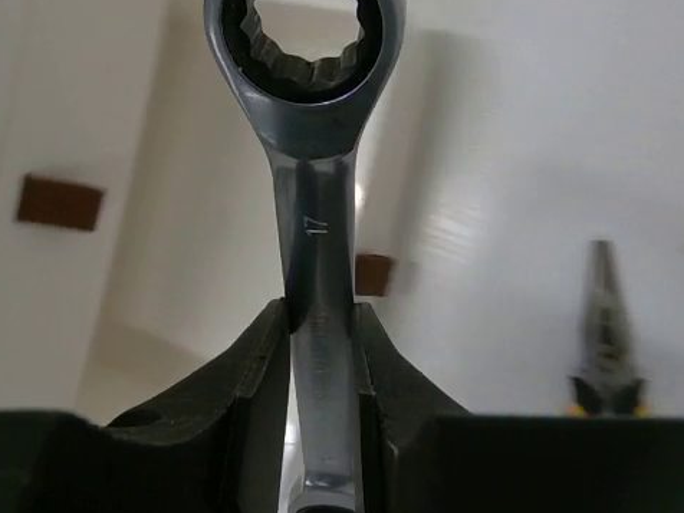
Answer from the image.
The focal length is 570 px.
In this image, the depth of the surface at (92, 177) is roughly 0.269 meters.
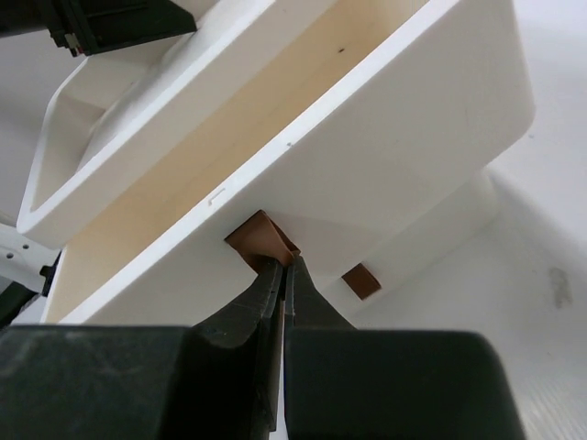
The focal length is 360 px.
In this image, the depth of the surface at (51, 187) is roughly 0.247 meters.
